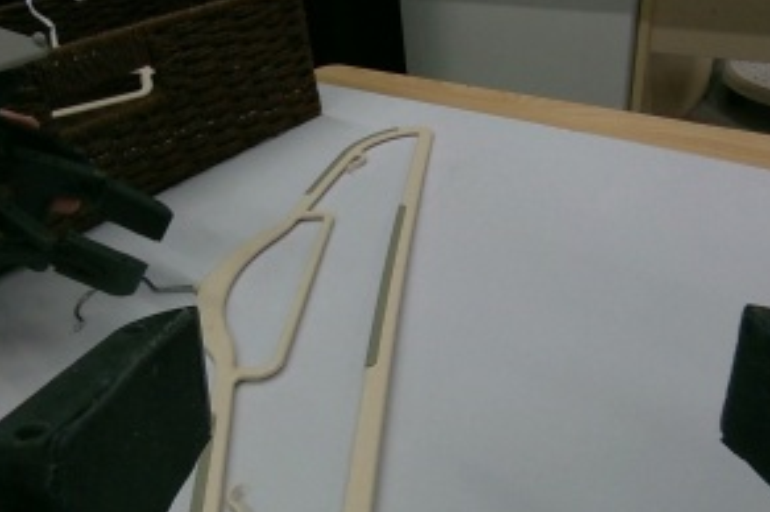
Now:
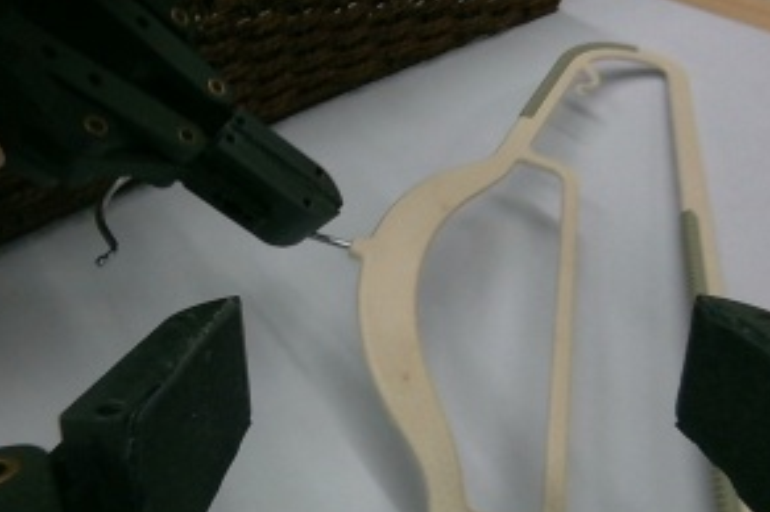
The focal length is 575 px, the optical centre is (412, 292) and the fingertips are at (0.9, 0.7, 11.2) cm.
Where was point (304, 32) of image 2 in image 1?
[127, 149]
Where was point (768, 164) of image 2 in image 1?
[440, 181]
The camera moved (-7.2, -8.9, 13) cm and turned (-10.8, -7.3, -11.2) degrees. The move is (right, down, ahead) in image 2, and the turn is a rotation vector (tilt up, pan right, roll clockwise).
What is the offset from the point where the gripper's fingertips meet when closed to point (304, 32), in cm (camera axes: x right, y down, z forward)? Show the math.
Same point in image 1: (127, 149)
Lens distortion: small
Without the rotation = (127, 149) rotated by (10.8, 7.3, 11.2) degrees = (239, -10)
Disparity in x = 239 − 304 = -65 px
Pixels from centre = 239 − 412 = -173 px
Depth = (focal length × move right − pixels from centre × move ahead) ÷ disparity = (575 × (-7.2) − (-173) × 13) ÷ (-65) = (-4140 − (-2249)) ÷ (-65) = -1891 ÷ (-65) = 29.1 cm
Right of the camera = (x − centre x) × depth ÷ focal length = (304 − 412) × 29.1 ÷ 575 = -5.5 cm
Down from the camera = (y − centre y) × depth ÷ focal length = (32 − 292) × 29.1 ÷ 575 = -13.2 cm
From the fingertips = (right, down, depth) − fingertips = (-5.5, -13.2, 29.1) − (0.9, 0.7, 11.2) = (-6.4, -13.9, 17.9) cm
Between the fingers? no
